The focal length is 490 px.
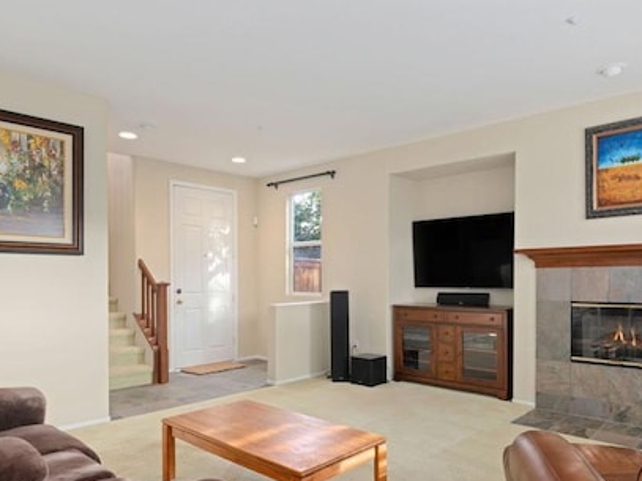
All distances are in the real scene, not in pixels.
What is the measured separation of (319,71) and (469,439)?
9.69ft

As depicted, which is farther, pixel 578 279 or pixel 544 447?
pixel 578 279

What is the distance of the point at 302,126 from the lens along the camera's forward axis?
501 cm

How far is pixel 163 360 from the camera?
564 centimetres

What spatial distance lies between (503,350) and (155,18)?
158 inches

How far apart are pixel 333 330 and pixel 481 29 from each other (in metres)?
3.67

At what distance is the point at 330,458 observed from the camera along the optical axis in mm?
2211

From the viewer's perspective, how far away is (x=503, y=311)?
4696 mm

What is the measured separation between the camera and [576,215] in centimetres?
424

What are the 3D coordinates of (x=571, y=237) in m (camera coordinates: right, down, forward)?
(2.25, -0.02, 4.26)

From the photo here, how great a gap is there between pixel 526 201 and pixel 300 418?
307cm

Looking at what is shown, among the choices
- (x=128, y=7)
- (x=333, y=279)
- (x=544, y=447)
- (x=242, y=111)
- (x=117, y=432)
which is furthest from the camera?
(x=333, y=279)

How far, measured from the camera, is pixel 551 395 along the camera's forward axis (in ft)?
13.9

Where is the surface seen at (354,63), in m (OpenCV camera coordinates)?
(0.24, -1.24, 3.53)

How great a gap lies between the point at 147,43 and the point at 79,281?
1.98 metres

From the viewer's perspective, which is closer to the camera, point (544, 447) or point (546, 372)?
point (544, 447)

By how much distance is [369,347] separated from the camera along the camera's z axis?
19.3ft

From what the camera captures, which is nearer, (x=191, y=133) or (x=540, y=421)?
(x=540, y=421)

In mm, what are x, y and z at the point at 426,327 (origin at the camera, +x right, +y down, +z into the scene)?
(1203, 987, 5392)

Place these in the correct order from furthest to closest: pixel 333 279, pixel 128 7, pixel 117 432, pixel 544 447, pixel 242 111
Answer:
pixel 333 279
pixel 242 111
pixel 117 432
pixel 128 7
pixel 544 447

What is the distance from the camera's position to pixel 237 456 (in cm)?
234

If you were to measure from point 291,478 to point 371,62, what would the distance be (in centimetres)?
274

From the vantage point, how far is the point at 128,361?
5747 millimetres
